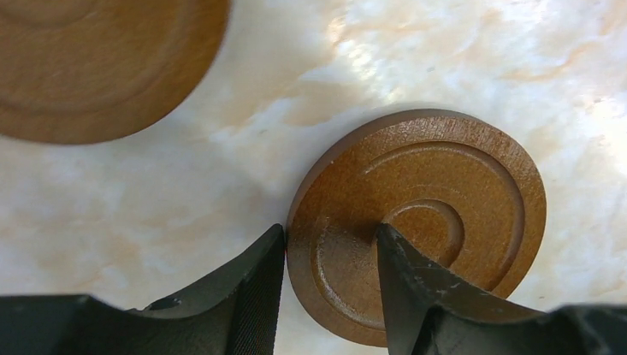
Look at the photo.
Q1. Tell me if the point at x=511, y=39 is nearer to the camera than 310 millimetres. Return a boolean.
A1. True

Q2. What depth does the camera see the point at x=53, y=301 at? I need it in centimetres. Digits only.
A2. 3.4

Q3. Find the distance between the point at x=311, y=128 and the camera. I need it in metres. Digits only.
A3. 0.137

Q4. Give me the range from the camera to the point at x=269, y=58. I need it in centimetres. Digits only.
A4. 12.6

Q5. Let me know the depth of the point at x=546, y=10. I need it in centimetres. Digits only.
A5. 12.6

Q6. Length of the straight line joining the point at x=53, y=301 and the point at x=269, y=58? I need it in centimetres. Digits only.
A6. 10.5

